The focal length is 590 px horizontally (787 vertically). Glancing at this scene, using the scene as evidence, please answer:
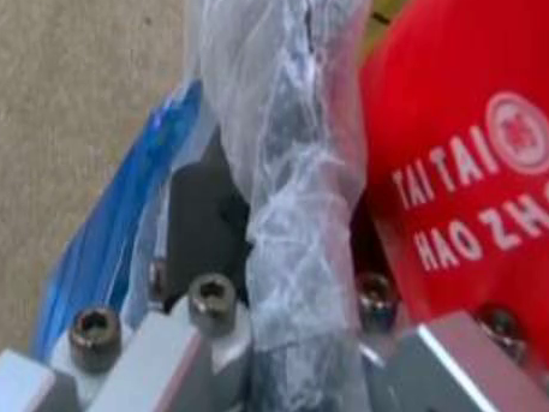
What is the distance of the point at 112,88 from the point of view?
52.4cm

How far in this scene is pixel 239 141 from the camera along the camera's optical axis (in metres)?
0.120

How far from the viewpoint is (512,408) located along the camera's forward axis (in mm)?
79

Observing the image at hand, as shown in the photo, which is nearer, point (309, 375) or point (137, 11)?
point (309, 375)

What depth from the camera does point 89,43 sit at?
528 millimetres

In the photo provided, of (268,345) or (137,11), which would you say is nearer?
(268,345)

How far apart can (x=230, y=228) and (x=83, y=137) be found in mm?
409

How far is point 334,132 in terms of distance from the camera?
111 millimetres

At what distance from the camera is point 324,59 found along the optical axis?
0.364ft

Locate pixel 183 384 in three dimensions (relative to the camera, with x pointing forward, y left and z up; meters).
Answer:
(0.081, 0.013, -0.018)

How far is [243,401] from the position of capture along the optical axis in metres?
0.101

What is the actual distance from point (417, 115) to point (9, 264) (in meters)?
0.386

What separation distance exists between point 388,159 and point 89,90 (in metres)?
0.435

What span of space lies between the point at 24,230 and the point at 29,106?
8.7 cm

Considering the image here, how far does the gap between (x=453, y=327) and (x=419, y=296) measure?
3.7 centimetres

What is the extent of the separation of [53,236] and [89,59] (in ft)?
0.452

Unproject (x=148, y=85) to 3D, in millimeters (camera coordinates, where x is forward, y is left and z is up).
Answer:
(543, 119, 85)

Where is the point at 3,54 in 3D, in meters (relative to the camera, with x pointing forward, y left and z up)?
(0.481, 0.234, 0.098)

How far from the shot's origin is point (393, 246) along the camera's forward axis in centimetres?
13.0

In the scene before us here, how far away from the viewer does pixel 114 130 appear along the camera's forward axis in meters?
0.510
